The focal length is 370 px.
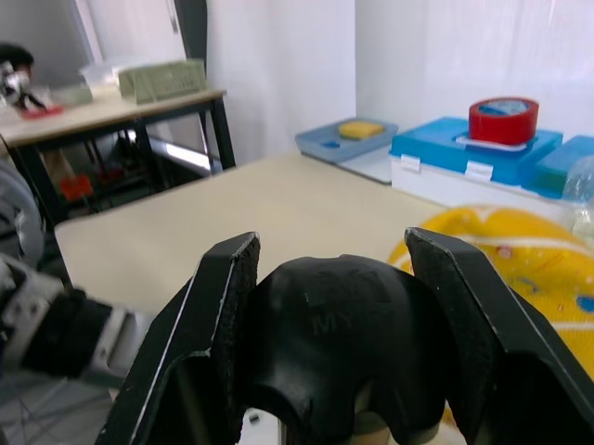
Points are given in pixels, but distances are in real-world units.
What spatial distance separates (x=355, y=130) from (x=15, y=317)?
819 mm

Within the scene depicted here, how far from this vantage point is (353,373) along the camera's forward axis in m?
0.061

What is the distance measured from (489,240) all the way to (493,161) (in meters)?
0.326

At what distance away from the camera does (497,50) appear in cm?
73.7

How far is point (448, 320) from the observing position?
7.1 cm

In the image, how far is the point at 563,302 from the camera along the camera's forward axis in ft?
0.780

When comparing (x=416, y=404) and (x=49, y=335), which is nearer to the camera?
(x=416, y=404)

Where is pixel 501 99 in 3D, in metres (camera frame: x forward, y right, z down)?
(0.629, 0.359, -0.208)

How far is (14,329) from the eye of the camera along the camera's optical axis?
241mm

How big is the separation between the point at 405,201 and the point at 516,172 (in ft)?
0.596

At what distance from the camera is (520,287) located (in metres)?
0.252

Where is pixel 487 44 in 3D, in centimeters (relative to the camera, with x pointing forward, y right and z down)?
(74.8, 39.9, -36.3)

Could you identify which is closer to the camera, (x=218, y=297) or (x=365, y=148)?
(x=218, y=297)

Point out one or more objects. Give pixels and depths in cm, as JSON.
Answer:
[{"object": "black T-handle", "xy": [340, 324], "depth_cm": 6.7}]

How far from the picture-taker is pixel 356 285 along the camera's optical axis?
0.075m

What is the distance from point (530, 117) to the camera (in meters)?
0.572

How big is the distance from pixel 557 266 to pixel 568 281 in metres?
0.012

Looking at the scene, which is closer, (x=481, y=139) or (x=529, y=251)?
(x=529, y=251)
